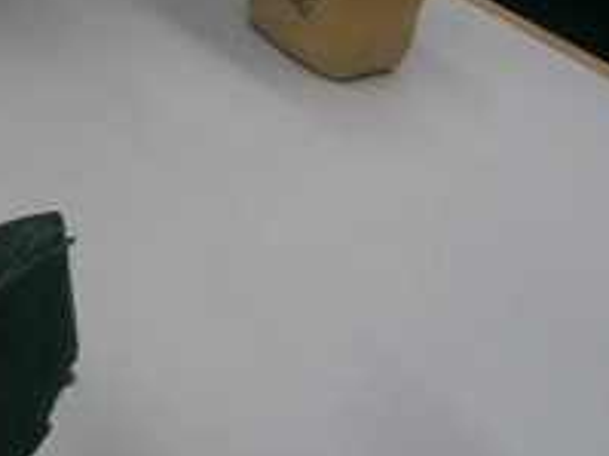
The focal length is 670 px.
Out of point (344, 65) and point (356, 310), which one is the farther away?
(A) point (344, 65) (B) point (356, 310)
(A) point (344, 65)
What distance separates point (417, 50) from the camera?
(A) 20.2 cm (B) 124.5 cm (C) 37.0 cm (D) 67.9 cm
(C) 37.0 cm
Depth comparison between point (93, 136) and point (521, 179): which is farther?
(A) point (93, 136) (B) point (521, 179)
(B) point (521, 179)
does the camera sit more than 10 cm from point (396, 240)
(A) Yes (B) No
(A) Yes
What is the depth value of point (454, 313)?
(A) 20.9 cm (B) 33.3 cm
(A) 20.9 cm
